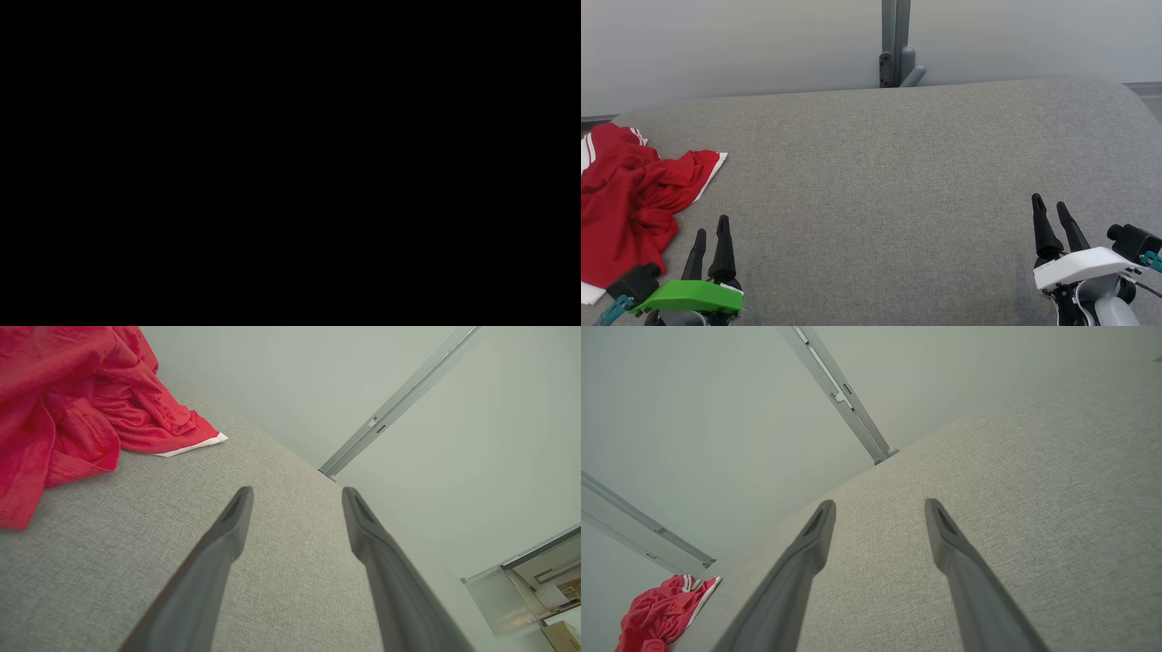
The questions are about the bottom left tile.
I need to know: is the surface at column 504, row 535 nearer the camera than the garment at column 68, row 393 is?
Nope
Do you think the surface at column 193, row 564 or the surface at column 322, row 626 is closer to the camera?
The surface at column 193, row 564
Give me the depth of the surface at column 271, row 467. In cm, please. Roughly is fine. Write numbers in words.
Thirty-five centimetres
I'd like to know which is nearer the camera: the surface at column 62, row 506 or the surface at column 404, row 372.
The surface at column 62, row 506
So how far is the surface at column 404, row 372 from the garment at column 68, row 393, in cm? Roughly is fine. Write numbers in words.
Seventy-three centimetres
How far away from the viewer does the surface at column 522, row 427 sit, in cm? Roughly is fine. Write numbers in words.
Sixty-nine centimetres
